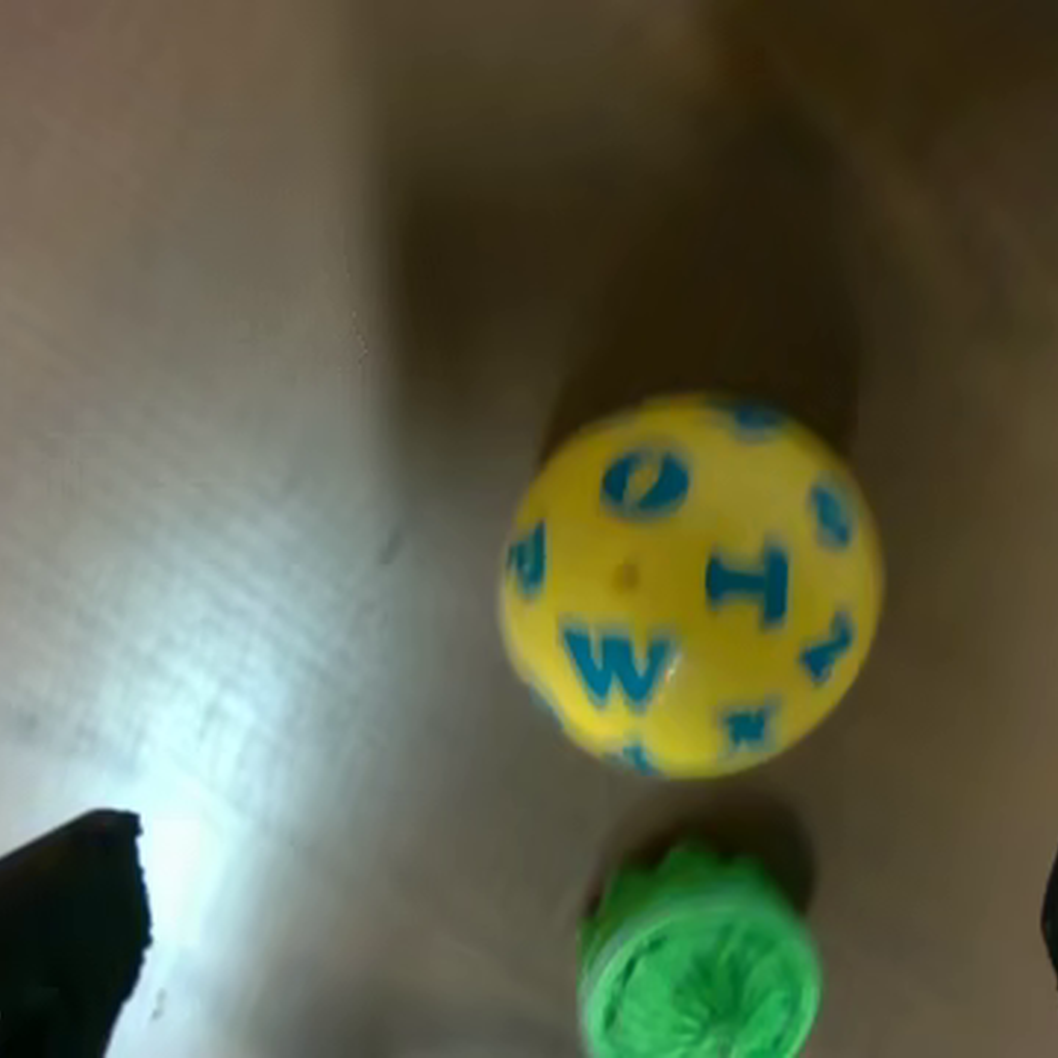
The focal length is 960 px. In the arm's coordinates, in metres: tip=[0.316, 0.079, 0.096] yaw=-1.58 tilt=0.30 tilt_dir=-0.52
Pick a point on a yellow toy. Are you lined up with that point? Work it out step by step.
Yellow toy: pixel (689, 589)
Where the gripper would land: (500, 591)
Offset right in the picture ~ 0.026 m
Offset up in the picture ~ 0.014 m
Picture right, in the arm's axes = (cos(yaw), sin(yaw)) = (cos(-1.58), sin(-1.58)) = (-0.009, -1.000)
Picture up, in the arm's axes = (-sin(yaw), cos(yaw)) = (1.000, -0.009)
Move = offset right * picture right + offset up * picture up = 0.026 * (-0.009, -1.000) + 0.014 * (1.000, -0.009) = (0.014, -0.026) m
Goal = tip + move = (0.316, 0.079) + (0.014, -0.026) = (0.330, 0.053) m
Distance to move = sqrt(0.014**2 + (-0.026)**2) = 0.030 m
Lined up (within 0.02 m)? 0.030 >= 0.02, so no
